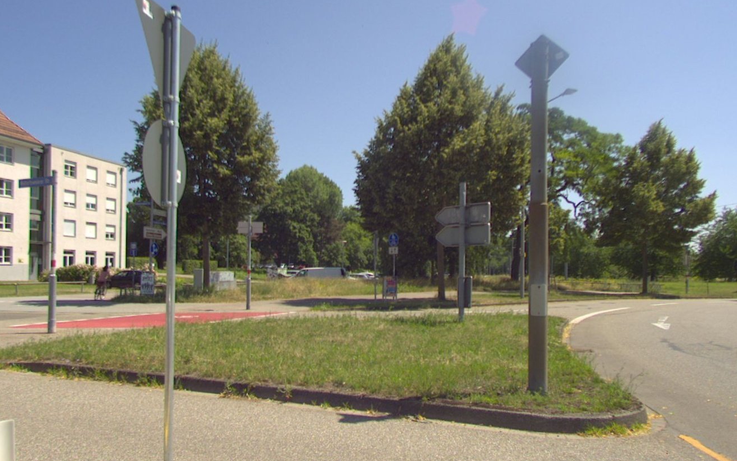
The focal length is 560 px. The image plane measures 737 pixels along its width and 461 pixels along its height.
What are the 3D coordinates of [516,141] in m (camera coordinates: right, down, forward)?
(6.49, -3.78, 25.73)

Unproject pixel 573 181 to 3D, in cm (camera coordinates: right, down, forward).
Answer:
(1404, -322, 4028)

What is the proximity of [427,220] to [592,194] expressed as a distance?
22996 mm

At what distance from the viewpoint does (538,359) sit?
7.95 metres

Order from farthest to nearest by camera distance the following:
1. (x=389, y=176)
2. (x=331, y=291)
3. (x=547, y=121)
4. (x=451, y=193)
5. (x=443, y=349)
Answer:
(x=331, y=291), (x=389, y=176), (x=451, y=193), (x=443, y=349), (x=547, y=121)

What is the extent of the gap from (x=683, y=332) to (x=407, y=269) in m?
26.6

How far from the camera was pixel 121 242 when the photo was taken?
57.9 m

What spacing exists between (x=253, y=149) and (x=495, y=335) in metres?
18.0

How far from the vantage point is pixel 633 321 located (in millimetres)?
17216

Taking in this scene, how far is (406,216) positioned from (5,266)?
36.7m

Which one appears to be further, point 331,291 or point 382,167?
point 331,291

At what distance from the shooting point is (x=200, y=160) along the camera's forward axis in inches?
1002

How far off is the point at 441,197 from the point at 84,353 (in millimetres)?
18301

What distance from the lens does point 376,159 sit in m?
26.6

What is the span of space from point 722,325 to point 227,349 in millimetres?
13209

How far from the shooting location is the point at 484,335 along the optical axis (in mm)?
11315

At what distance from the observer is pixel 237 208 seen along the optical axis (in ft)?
86.4

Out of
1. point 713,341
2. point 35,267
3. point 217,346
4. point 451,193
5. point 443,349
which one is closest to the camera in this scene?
point 217,346

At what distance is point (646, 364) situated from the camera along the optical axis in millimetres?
9253

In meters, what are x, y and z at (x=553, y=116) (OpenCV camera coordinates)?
(1.90, -1.14, 6.07)

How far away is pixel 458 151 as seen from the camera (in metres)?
23.3

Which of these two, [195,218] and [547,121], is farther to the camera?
[195,218]
